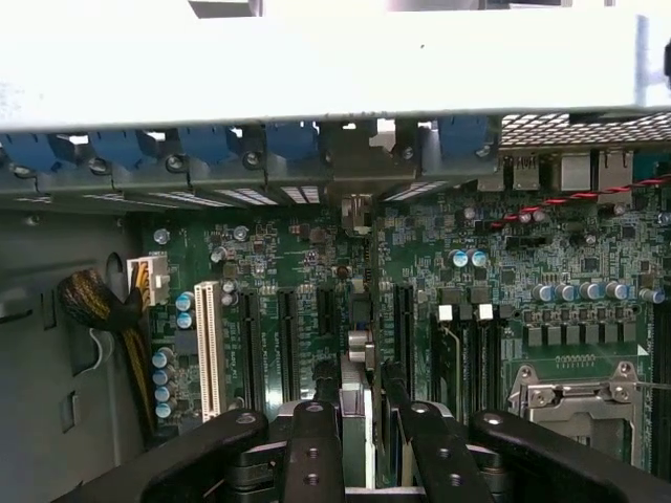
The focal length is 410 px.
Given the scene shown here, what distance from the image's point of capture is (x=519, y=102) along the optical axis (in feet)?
0.224

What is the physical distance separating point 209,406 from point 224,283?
0.206 ft

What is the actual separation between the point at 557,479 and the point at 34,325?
0.539 feet

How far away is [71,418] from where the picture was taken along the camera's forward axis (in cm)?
16.2

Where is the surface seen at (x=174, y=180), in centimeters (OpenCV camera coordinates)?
(-4.2, -2.0, 10.8)

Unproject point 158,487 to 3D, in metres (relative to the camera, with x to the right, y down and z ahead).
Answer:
(-0.033, 0.044, 0.077)

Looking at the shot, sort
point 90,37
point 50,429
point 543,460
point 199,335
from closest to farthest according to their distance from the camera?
point 90,37
point 543,460
point 50,429
point 199,335

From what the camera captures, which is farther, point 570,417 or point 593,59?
point 570,417

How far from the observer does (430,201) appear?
0.218 m

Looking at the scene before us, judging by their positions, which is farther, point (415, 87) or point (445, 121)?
point (445, 121)

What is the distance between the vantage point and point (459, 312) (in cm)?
20.4

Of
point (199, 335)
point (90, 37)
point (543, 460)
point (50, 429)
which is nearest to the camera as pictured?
point (90, 37)

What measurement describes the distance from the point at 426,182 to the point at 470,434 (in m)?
0.072

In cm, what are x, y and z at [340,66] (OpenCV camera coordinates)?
(0.1, -3.1, 6.7)

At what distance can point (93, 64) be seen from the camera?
6.6 centimetres

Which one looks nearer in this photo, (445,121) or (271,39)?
(271,39)

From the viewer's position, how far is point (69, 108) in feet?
0.218

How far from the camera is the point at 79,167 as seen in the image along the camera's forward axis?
0.348 ft

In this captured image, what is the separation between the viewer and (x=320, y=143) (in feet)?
0.351

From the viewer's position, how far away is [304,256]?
0.218 m

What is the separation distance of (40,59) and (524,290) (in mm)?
221

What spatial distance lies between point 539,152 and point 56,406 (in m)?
0.230

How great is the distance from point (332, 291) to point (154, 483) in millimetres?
140
